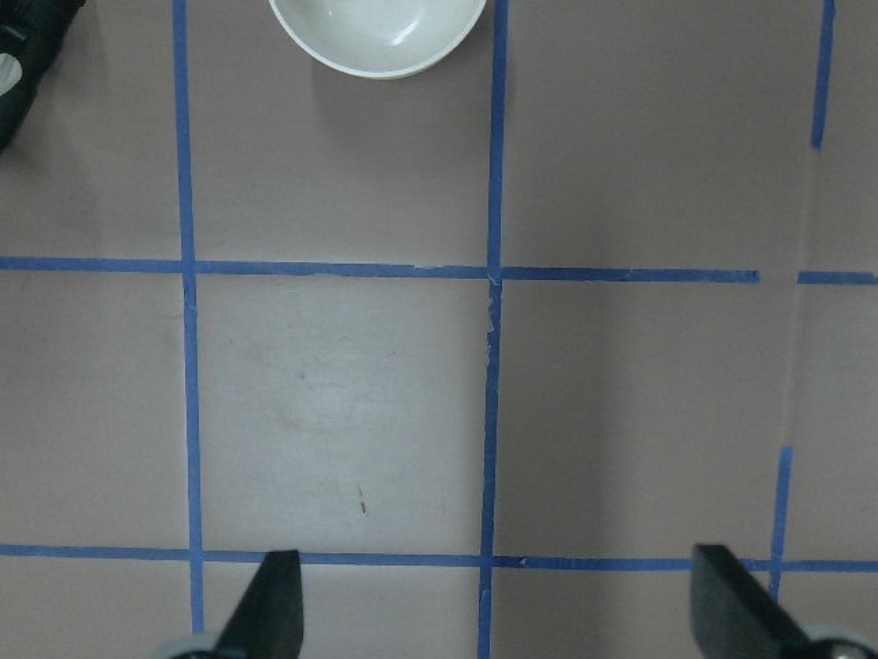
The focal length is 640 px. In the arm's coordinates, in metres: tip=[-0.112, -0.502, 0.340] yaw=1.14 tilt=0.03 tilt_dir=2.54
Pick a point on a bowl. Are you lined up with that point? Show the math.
Bowl: pixel (386, 40)
Where the gripper would land: (459, 367)
Gap right in the image ≈ -0.051 m
Gap up in the image ≈ 0.248 m
Image right, in the arm's axes = (cos(yaw), sin(yaw)) = (cos(1.14), sin(1.14)) = (0.418, 0.909)
Image up, in the arm's axes = (-sin(yaw), cos(yaw)) = (-0.909, 0.418)
Move = gap right × image right + gap up × image up = -0.051 × (0.418, 0.909) + 0.248 × (-0.909, 0.418) = (-0.247, 0.057) m
Target = tip + move = (-0.112, -0.502) + (-0.247, 0.057) = (-0.359, -0.445) m
Distance to move = √((-0.247)² + 0.057²) = 0.253 m
Lined up (within 0.02 m)? 0.253 ≥ 0.02, so no
